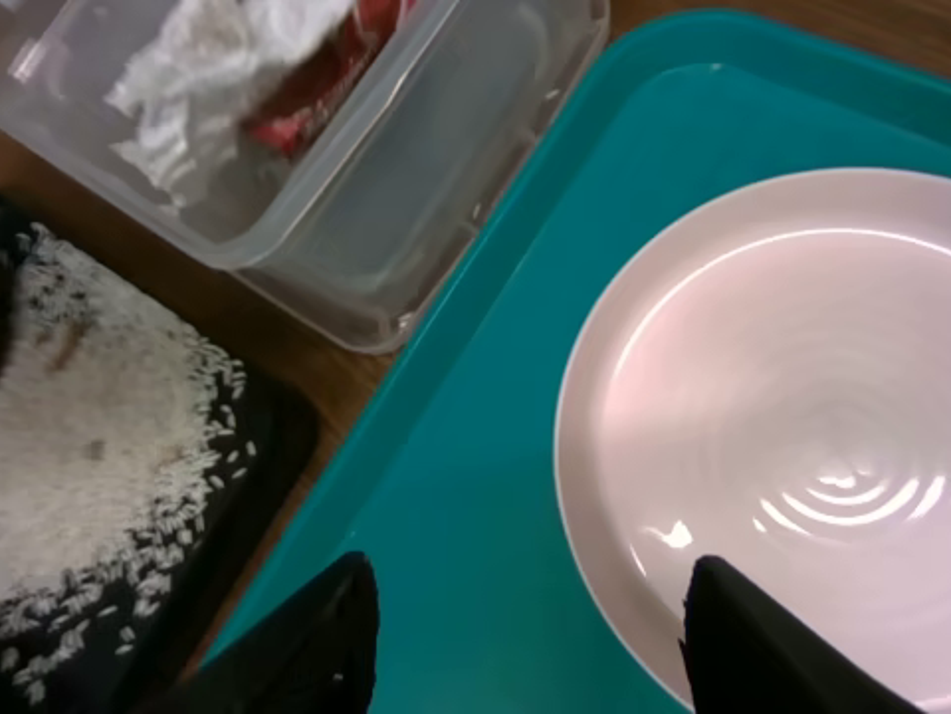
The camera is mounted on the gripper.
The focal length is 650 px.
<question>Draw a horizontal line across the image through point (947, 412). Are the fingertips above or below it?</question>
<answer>The fingertips appear below point (947, 412) in the image.</answer>
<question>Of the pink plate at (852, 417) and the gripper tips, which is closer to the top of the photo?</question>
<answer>The pink plate at (852, 417) is closer to the top edge than the gripper tips.</answer>
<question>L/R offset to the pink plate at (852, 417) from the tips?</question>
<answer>10.9 cm to the right, more or less.</answer>
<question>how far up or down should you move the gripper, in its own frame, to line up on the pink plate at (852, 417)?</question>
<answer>Shift 3.8 cm down.</answer>
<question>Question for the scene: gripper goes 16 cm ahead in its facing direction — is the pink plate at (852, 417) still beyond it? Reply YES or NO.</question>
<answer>NO</answer>
